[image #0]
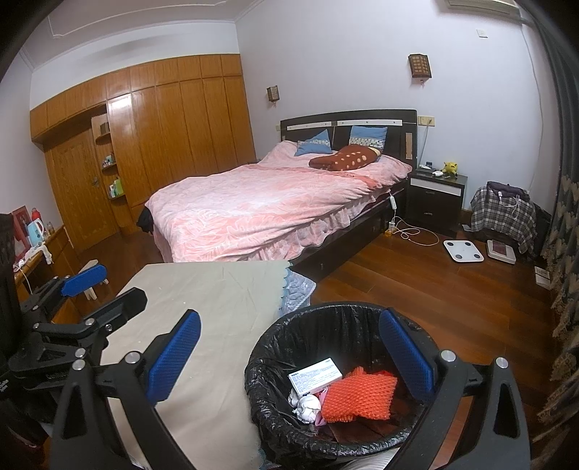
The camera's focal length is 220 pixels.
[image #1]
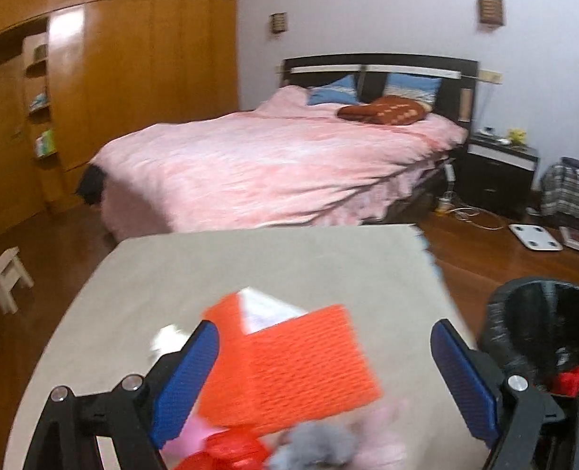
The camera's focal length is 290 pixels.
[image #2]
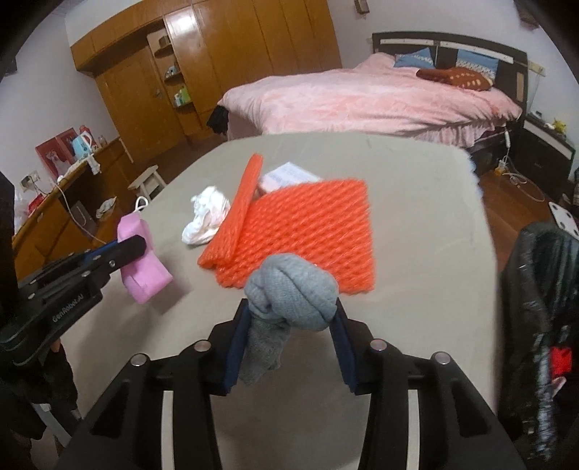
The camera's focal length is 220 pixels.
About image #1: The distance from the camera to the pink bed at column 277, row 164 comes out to 0.82 metres.
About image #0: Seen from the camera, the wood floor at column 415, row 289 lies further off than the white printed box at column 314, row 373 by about 0.72 metres.
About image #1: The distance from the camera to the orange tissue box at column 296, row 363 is 0.24 metres.
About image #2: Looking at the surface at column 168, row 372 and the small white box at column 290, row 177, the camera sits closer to the surface at column 168, row 372.
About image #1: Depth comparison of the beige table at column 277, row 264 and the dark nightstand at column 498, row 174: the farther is the dark nightstand.
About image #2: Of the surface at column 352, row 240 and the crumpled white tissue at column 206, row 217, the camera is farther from the crumpled white tissue at column 206, row 217.
